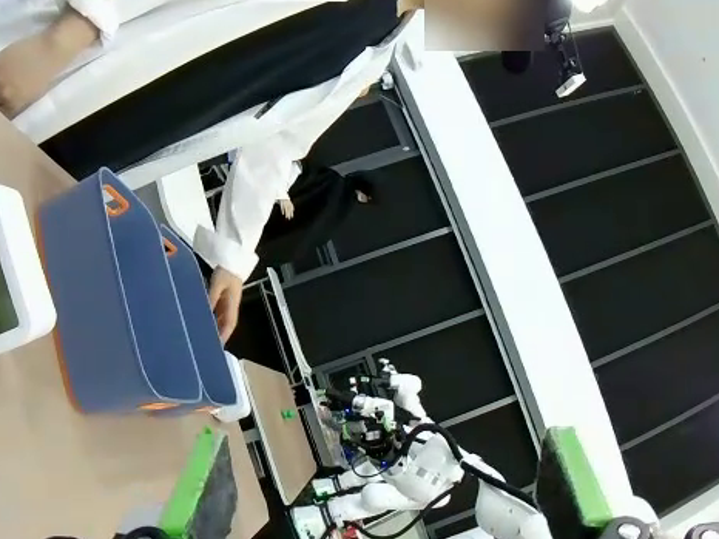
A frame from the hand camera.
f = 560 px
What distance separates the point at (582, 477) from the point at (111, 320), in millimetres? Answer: 519
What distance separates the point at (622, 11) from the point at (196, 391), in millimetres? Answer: 5373
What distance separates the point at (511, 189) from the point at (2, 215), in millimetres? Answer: 4239
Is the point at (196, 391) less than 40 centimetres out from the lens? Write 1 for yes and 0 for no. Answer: 0
